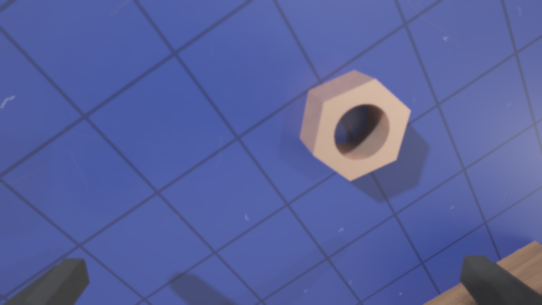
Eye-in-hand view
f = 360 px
teleop check: sideways distance from claw to point (198, 41)? 0.020 m left
teleop check: sideways distance from claw to the nut near (373, 134)? 0.030 m right
teleop check: sideways distance from claw to point (539, 152)? 0.099 m right
teleop check: sideways distance from claw to point (344, 118)? 0.022 m right
Along the approach axis only, how far from the fingertips to point (198, 41)? 0.022 m
